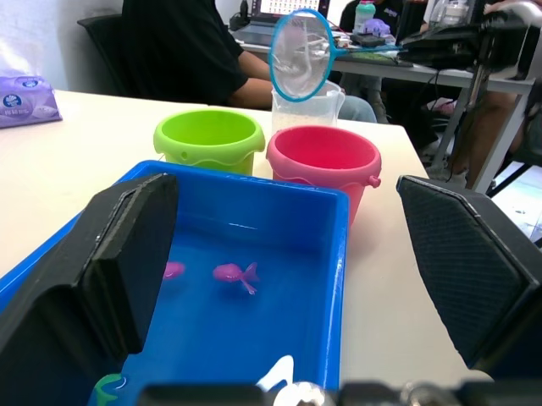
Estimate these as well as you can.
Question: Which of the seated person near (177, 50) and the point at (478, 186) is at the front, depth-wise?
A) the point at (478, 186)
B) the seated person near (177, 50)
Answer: B)

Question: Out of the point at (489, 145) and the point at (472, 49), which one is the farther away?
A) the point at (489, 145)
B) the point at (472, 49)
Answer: A)

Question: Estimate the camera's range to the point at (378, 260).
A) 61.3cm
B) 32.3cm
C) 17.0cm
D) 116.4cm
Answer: B)

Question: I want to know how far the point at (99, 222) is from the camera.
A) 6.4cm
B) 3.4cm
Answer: A)

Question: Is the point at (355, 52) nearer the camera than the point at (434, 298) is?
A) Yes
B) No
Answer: B)

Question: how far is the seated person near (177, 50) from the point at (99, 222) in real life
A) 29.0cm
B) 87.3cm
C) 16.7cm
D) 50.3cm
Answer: B)

